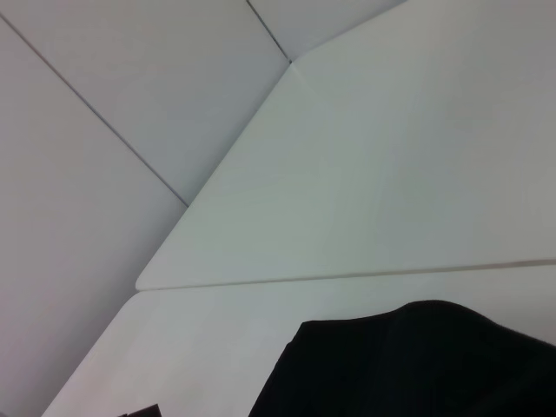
Which one is less deep in the scene, the black shirt near [417, 366] or pixel [181, 239]?
Answer:
The black shirt near [417, 366]
Which of pixel [311, 104] or pixel [208, 339] is the shorter distance from the camera?
Answer:
Pixel [208, 339]
Range to pixel [425, 254], in millimeters?
Answer:
426 mm
